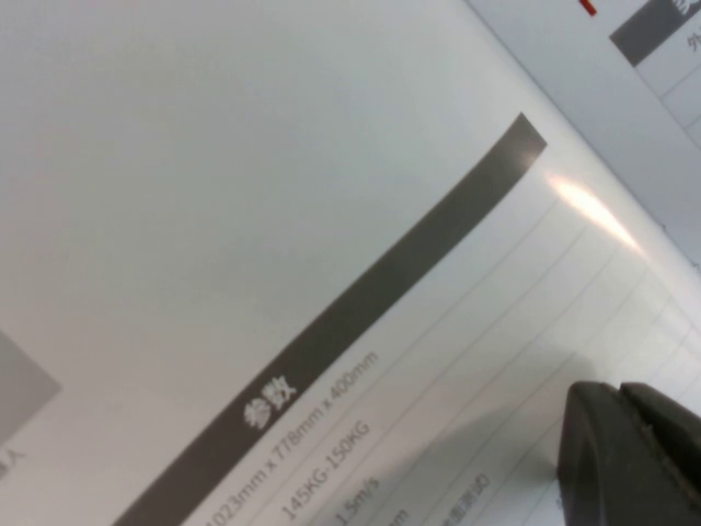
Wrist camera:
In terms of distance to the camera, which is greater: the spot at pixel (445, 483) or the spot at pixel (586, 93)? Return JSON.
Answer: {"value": "spot at pixel (586, 93)"}
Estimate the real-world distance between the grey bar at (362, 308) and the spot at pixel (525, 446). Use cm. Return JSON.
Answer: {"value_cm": 3.1}
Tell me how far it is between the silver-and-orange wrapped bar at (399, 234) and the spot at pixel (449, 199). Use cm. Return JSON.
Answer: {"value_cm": null}
